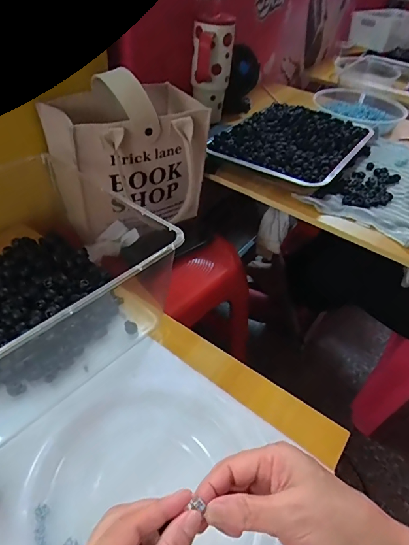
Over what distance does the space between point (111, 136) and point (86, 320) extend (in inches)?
10.86

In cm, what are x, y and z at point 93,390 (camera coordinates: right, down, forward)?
(-13.1, 13.8, 43.9)

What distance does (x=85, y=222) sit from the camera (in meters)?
0.646

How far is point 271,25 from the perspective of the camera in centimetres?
105.9

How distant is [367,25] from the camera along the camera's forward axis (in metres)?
1.303

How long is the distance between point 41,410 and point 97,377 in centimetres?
6.9

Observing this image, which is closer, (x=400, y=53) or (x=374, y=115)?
(x=374, y=115)

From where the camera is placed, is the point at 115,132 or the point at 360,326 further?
the point at 360,326

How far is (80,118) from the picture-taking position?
0.649 m

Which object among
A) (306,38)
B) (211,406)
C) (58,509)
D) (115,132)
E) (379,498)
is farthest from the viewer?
(306,38)

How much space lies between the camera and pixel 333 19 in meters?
1.305

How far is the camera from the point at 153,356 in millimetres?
480

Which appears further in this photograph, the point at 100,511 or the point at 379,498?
the point at 379,498

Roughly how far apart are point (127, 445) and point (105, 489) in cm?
4.4

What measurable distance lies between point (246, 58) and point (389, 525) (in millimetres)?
928

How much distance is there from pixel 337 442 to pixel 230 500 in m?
0.234

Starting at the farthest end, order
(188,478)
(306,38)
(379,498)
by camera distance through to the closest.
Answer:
1. (306,38)
2. (379,498)
3. (188,478)

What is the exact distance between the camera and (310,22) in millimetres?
1238

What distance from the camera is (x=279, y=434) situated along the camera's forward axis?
1.396ft

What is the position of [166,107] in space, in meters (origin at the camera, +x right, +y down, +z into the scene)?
(-0.073, -0.314, 0.712)

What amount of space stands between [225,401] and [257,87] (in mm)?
934

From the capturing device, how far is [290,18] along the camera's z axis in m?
1.117

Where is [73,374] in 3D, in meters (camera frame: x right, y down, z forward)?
(-0.160, 0.124, 0.457)
